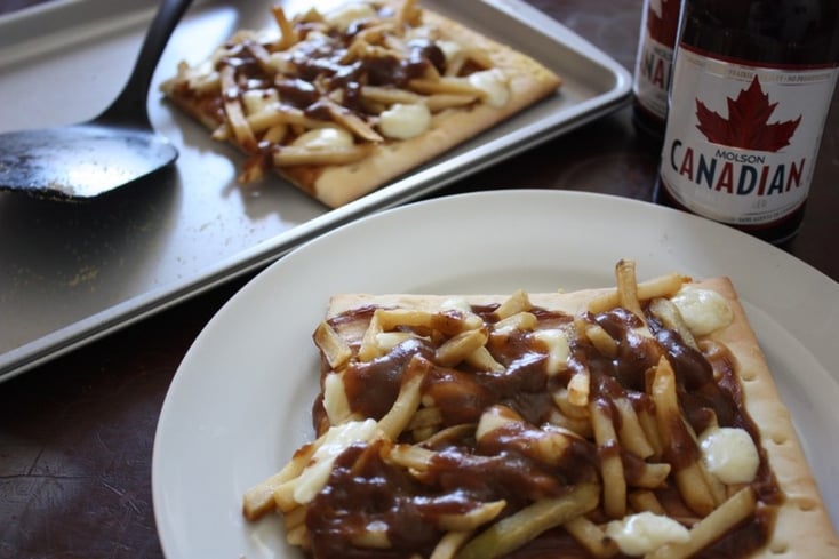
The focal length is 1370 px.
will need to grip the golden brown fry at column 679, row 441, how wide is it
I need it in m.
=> 0.010m.
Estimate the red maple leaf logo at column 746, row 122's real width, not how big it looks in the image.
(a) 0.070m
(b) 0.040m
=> (b) 0.040m
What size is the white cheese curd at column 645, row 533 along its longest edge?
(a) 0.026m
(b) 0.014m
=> (a) 0.026m
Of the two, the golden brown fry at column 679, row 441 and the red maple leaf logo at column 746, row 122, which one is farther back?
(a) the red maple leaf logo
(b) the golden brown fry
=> (a) the red maple leaf logo
